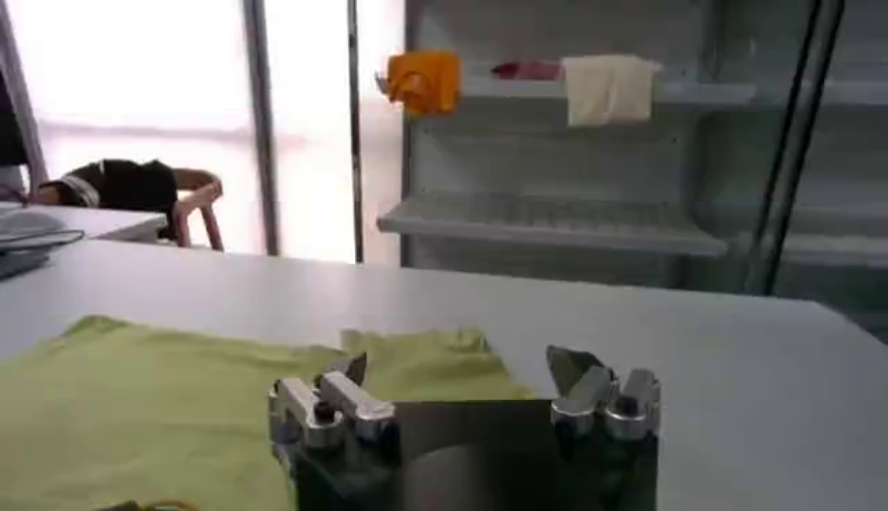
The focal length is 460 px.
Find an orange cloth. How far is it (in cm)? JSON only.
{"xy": [423, 71], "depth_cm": 112.0}
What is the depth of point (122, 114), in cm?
203.4
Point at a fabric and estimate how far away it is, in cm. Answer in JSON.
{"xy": [608, 81], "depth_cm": 106.4}
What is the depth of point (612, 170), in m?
1.466
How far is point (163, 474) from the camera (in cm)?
30.6
